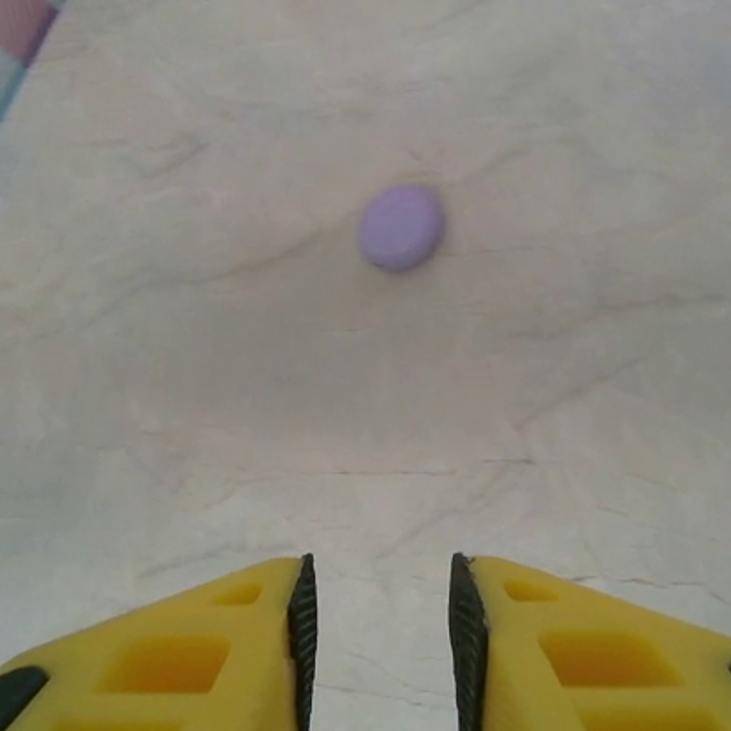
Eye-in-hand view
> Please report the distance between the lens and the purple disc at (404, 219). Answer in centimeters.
38.4
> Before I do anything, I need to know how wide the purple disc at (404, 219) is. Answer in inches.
1.9
